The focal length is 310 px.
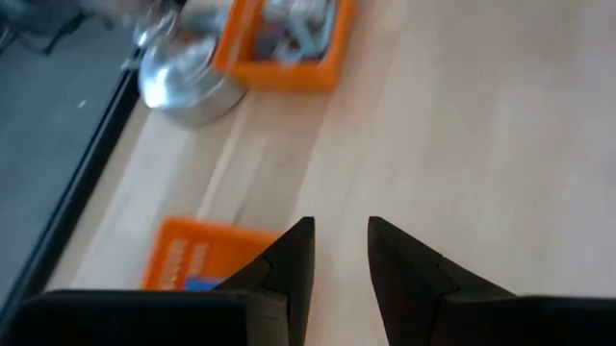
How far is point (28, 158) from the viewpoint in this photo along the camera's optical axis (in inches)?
56.20

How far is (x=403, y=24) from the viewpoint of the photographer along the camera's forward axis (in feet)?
1.00

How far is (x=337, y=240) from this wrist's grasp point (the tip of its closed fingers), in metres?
0.15

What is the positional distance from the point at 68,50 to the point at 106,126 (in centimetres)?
176.6

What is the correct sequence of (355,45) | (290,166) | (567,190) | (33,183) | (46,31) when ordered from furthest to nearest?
(46,31), (33,183), (355,45), (290,166), (567,190)

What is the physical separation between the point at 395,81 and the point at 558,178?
150 mm

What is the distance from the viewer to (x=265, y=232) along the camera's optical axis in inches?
10.88

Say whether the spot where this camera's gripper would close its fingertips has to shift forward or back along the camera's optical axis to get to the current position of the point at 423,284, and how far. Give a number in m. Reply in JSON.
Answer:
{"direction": "back", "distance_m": 0.046}

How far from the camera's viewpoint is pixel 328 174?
27.7cm

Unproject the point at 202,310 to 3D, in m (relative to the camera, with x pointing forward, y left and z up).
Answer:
(0.035, 0.012, -0.015)

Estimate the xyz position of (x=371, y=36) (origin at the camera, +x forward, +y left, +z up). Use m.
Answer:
(0.311, -0.060, 0.141)

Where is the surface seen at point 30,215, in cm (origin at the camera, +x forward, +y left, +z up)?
(124.5, 113.4, -16.0)

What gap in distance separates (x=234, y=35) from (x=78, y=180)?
236mm

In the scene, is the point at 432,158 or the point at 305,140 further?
the point at 305,140

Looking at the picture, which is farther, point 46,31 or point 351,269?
point 46,31

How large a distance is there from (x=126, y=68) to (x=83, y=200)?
163 millimetres

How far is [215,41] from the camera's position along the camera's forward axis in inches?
12.25

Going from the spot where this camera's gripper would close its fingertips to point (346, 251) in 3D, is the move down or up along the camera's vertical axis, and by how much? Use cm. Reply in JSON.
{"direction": "down", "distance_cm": 4.1}

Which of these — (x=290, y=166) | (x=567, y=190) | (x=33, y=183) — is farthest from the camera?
(x=33, y=183)

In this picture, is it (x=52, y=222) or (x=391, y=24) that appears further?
(x=52, y=222)

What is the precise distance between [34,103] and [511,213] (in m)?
2.08

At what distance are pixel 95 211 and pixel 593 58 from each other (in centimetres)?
49.0

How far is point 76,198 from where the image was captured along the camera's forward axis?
0.34 metres

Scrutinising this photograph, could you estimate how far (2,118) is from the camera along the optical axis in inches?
62.73

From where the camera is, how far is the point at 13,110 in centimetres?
158.8

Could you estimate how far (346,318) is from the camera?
0.771 ft

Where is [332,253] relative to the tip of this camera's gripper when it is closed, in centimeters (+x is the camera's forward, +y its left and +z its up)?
(14.4, -0.8, -4.4)
